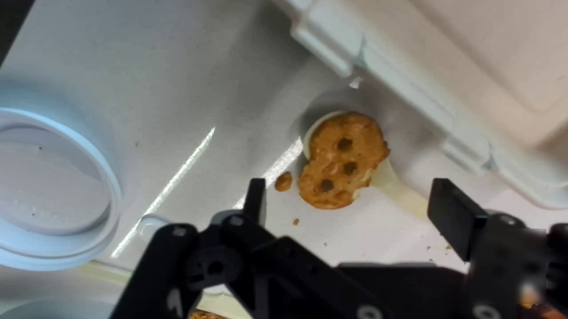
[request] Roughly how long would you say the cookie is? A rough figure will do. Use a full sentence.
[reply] The span of the cookie along its longest direction is 59 mm.
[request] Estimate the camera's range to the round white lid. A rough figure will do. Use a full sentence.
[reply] The image puts the round white lid at a depth of 178 mm.
